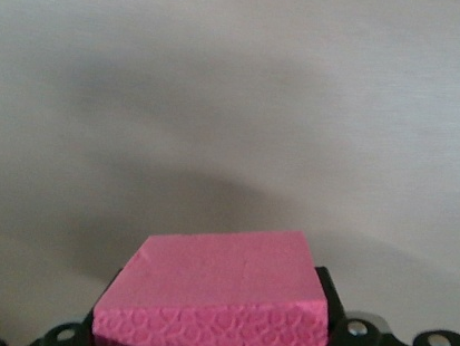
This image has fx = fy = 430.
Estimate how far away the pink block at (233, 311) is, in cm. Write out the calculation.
True size ≈ 5.9 cm
Endpoints: (94, 311), (326, 311)
Apparent size = 326 - 94 = 232 px
Distance from the camera = focal length * true size / apparent size = 430 * 5.9 / 232 = 10.9 cm
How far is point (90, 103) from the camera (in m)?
0.230
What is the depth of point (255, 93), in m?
0.221
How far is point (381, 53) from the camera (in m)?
0.214
